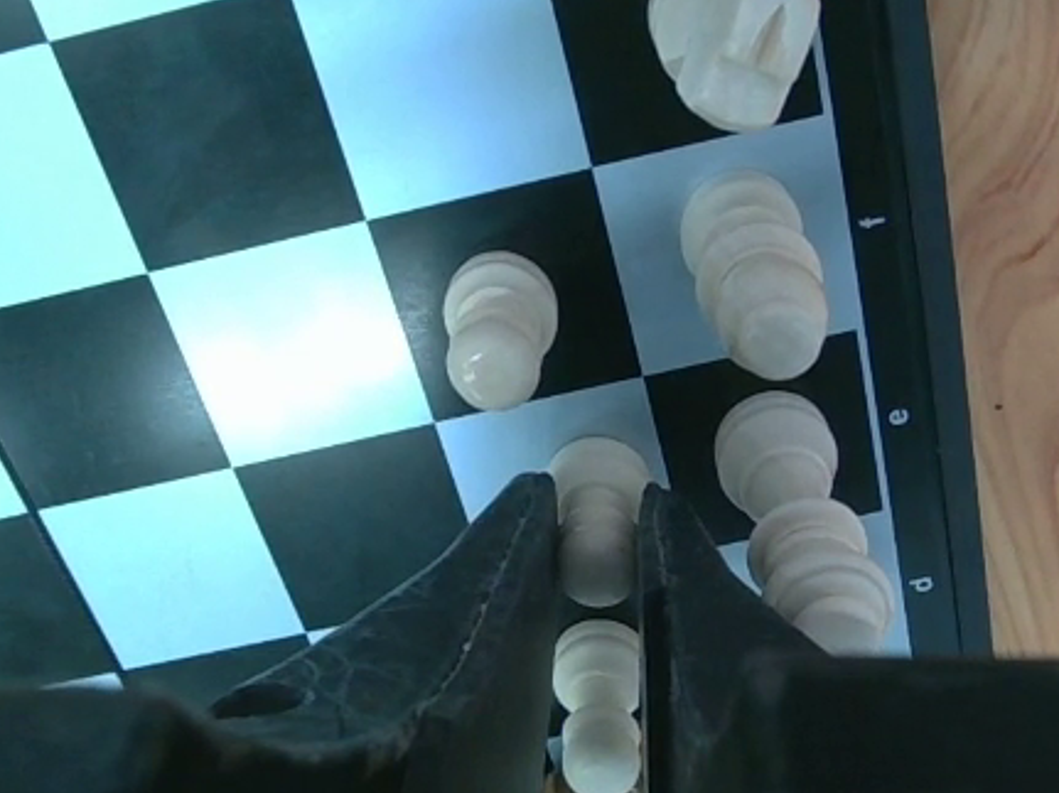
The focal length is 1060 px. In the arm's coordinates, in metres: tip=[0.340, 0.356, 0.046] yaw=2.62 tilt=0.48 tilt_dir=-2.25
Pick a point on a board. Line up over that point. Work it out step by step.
Board: pixel (101, 79)
Going straight down, the gripper lands at: (596, 501)
Offset right in the image ≈ -0.062 m
Offset up in the image ≈ 0.058 m
Image right, in the arm's axes = (cos(yaw), sin(yaw)) = (cos(2.62), sin(2.62)) = (-0.867, 0.498)
Image up, in the arm's axes = (-sin(yaw), cos(yaw)) = (-0.498, -0.867)
Move = offset right × image right + offset up × image up = -0.062 × (-0.867, 0.498) + 0.058 × (-0.498, -0.867) = (0.025, -0.081) m
Target = tip + move = (0.340, 0.356) + (0.025, -0.081) = (0.365, 0.275) m
Length of the move = √(0.025² + (-0.081)²) = 0.085 m
Lined up to begin with (within 0.02 m)? 0.085 ≥ 0.02, so no
